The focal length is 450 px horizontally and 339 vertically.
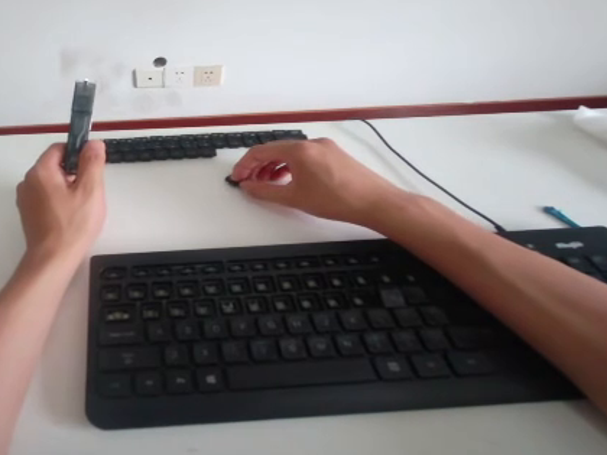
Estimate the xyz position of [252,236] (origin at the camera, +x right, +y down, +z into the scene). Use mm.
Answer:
(-44, 11, 395)

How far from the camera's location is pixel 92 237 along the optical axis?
0.327 meters

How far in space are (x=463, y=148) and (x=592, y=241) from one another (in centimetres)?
16.2

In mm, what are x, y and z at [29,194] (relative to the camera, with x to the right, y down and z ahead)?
(-212, -28, 312)

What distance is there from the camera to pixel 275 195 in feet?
1.336

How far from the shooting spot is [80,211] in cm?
31.2

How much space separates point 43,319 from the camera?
0.291 metres

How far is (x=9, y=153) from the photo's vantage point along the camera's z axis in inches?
16.07

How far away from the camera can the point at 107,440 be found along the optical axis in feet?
0.932

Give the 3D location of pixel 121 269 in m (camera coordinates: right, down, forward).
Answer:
(-0.139, 0.047, 0.342)

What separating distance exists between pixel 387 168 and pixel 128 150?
0.268m

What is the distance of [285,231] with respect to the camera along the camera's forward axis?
1.337 feet

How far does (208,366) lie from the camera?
1.025ft

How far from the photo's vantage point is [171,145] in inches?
18.03

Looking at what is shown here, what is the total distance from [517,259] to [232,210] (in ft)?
0.667

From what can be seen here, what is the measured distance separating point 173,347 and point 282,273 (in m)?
0.111

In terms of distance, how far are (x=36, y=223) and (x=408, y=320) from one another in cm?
28.3

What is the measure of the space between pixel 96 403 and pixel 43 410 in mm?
36
